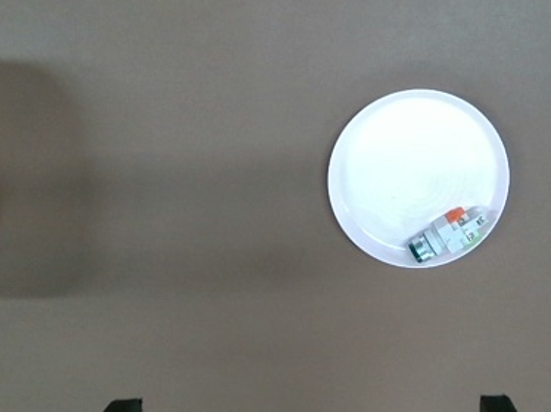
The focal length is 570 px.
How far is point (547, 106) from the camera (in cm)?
58.2
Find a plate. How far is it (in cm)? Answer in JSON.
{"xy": [420, 155], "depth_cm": 59.2}
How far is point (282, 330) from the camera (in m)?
0.64
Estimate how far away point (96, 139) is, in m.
0.60
